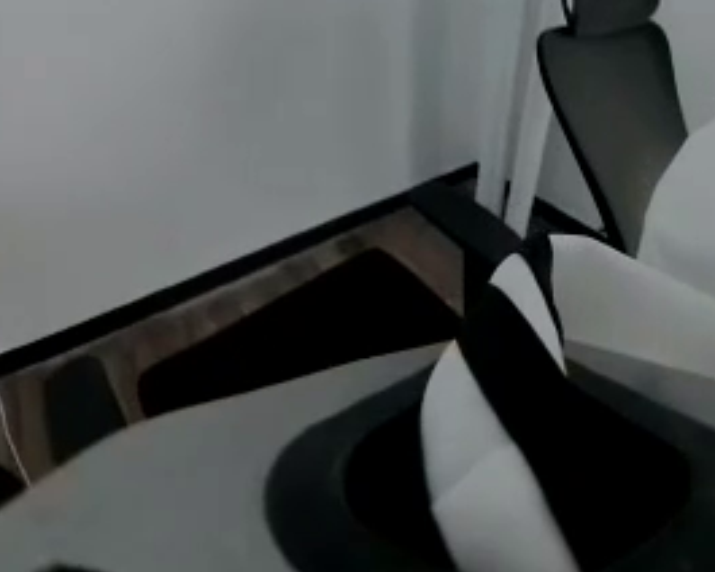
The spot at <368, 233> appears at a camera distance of 170.3 cm.
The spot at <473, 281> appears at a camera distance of 66.0 cm.
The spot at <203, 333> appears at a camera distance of 140.8 cm.
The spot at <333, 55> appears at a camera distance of 117.7 cm.
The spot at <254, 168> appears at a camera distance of 131.1 cm.
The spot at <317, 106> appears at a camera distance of 127.1 cm.
